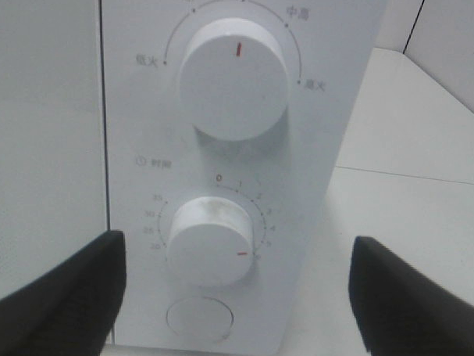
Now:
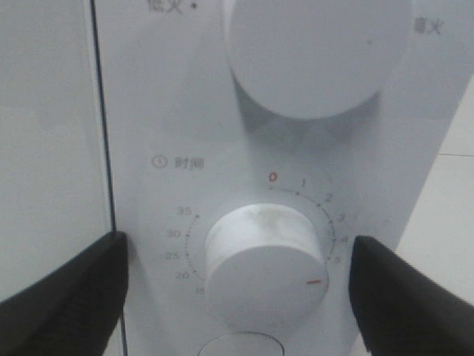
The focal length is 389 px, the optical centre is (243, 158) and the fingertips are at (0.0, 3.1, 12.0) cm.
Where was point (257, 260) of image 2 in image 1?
[202, 234]
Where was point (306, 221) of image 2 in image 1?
[243, 212]
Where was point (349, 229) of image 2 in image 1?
[275, 221]
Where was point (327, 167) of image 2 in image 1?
[256, 174]
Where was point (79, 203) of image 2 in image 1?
[85, 186]
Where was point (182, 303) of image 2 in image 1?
[154, 268]
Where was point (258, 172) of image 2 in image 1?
[208, 174]
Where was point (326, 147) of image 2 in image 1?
[254, 159]
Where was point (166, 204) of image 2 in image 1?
[145, 192]
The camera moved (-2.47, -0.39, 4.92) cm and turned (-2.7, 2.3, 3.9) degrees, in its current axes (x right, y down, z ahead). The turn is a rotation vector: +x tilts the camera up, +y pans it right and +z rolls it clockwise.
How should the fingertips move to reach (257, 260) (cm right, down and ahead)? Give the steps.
Match in image 1: (202, 234)
Lens distortion: small
Corrected for the turn = (202, 234) rotated by (2.7, -2.3, -3.9) degrees = (191, 219)
Parallax in x = 191 - 257 = -66 px
Pixels from centre = 191 - 243 = -52 px
Depth = (focal length * move right - pixels from centre * move ahead) / parallax = (389 * (-2.47) - (-52) * 4.92) / (-66) = (-960.83 - (-255.84)) / (-66) = -704.99 / (-66) = 10.7 cm
Right of the camera = (x - centre x) * depth / focal length = (257 - 243) * 10.7 / 389 = 0.4 cm
Down from the camera = (y - centre y) * depth / focal length = (260 - 158) * 10.7 / 389 = 2.8 cm
From the fingertips = (right, down, depth) - fingertips = (0.4, 2.8, 10.7) - (0.0, 3.1, 12.0) = (0.4, -0.3, -1.3) cm
Between the fingers? yes
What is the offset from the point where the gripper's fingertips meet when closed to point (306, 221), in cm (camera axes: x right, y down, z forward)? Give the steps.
Match in image 1: (243, 212)
Lens distortion: small
Corrected for the turn = (243, 212) rotated by (2.7, -2.3, -3.9) degrees = (230, 194)
Parallax in x = 230 - 306 = -76 px
Pixels from centre = 230 - 243 = -13 px
Depth = (focal length * move right - pixels from centre * move ahead) / parallax = (389 * (-2.47) - (-13) * 4.92) / (-76) = (-960.83 - (-63.96)) / (-76) = -896.87 / (-76) = 11.8 cm
Right of the camera = (x - centre x) * depth / focal length = (306 - 243) * 11.8 / 389 = 1.9 cm
Down from the camera = (y - centre y) * depth / focal length = (221 - 158) * 11.8 / 389 = 1.9 cm
From the fingertips = (right, down, depth) - fingertips = (1.9, 1.9, 11.8) - (0.0, 3.1, 12.0) = (1.9, -1.2, -0.2) cm
Between the fingers? maybe
